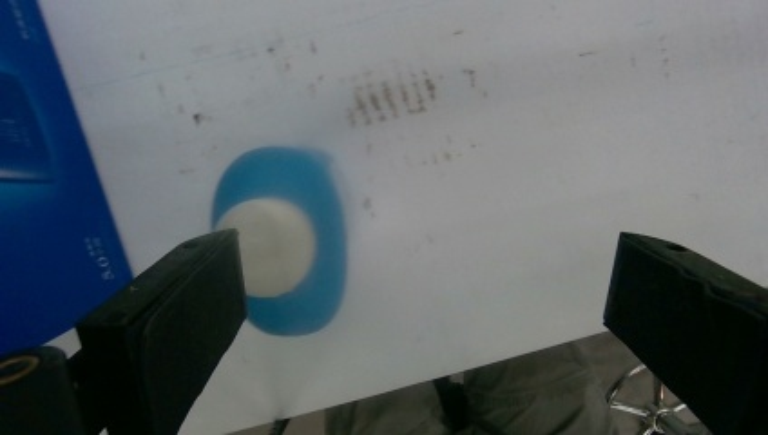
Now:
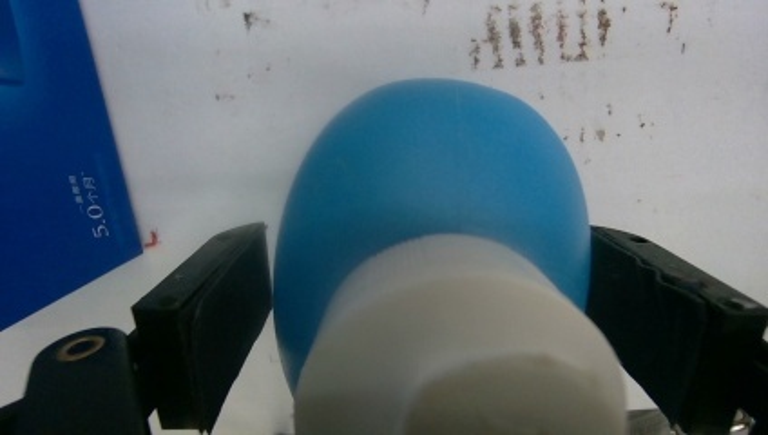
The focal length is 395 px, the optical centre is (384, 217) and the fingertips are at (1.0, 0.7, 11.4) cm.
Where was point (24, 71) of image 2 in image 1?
[52, 173]
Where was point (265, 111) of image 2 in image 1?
[216, 177]
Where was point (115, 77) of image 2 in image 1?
[108, 168]
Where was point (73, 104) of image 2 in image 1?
[82, 190]
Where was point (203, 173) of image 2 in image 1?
[177, 225]
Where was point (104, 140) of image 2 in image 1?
[104, 212]
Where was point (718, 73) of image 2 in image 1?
[511, 106]
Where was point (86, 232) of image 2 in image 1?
[97, 275]
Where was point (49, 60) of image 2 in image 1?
[66, 164]
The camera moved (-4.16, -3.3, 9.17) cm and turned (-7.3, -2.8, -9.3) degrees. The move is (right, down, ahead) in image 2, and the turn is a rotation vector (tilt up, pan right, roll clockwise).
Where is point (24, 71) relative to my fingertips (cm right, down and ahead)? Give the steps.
Match in image 1: (52, 173)
Lens distortion: small
Without the rotation = (52, 173) rotated by (7.3, 2.8, 9.3) degrees = (89, 72)
Parallax in x = 89 - 24 = 65 px
Pixels from centre = 89 - 384 = -295 px
Depth = (focal length * move right - pixels from centre * move ahead) / parallax = (395 * (-4.16) - (-295) * 9.17) / 65 = (-1643.2 - (-2705.15)) / 65 = 1061.95 / 65 = 16.3 cm
Right of the camera ~ -15.0 cm
Down from the camera ~ -6.1 cm
Offset = (right, down, depth) - fingertips = (-15.0, -6.1, 16.3) - (1.0, 0.7, 11.4) = (-16.0, -6.8, 4.9) cm
Between the fingers? no
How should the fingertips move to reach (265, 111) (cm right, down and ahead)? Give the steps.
Match in image 1: (216, 177)
Lens distortion: small
Without the rotation = (216, 177) rotated by (7.3, 2.8, 9.3) degrees = (247, 101)
Parallax in x = 247 - 265 = -18 px
Pixels from centre = 247 - 384 = -137 px
Depth = (focal length * move right - pixels from centre * move ahead) / parallax = (395 * (-4.16) - (-137) * 9.17) / (-18) = (-1643.2 - (-1256.29)) / (-18) = -386.91 / (-18) = 21.5 cm
Right of the camera = (x - centre x) * depth / focal length = (265 - 384) * 21.5 / 395 = -6.5 cm
Down from the camera = (y - centre y) * depth / focal length = (111 - 217) * 21.5 / 395 = -5.8 cm
Offset = (right, down, depth) - fingertips = (-6.5, -5.8, 21.5) - (1.0, 0.7, 11.4) = (-7.5, -6.5, 10.1) cm
Between the fingers? no
